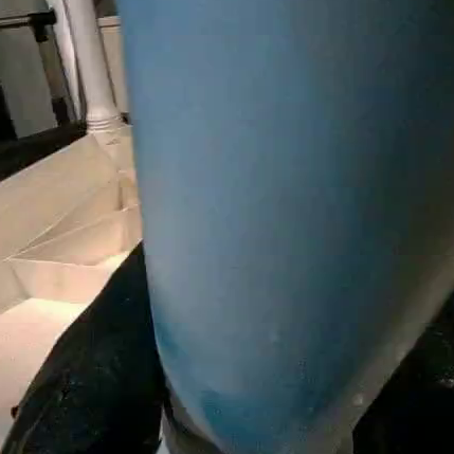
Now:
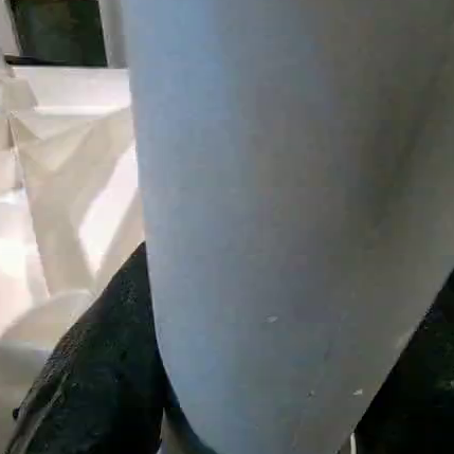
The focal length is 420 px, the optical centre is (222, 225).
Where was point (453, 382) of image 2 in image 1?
on the gripper
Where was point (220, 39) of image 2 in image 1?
out of view
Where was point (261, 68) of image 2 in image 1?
out of view
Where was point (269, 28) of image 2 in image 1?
out of view
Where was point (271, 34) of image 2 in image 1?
out of view
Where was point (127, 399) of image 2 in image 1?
on the gripper
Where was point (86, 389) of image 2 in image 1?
on the gripper
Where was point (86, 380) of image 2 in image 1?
on the gripper
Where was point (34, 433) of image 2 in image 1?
on the gripper
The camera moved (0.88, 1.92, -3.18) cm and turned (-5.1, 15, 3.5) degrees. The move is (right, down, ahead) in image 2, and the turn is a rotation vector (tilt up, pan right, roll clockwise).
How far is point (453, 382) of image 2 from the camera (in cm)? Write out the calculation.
In image 1: it moves with the camera, so can't triangulate
Depth by eye ≈ 6.6 cm
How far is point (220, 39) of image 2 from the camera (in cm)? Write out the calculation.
In image 1: out of view, so can't triangulate
Depth by eye ≈ 3.9 cm
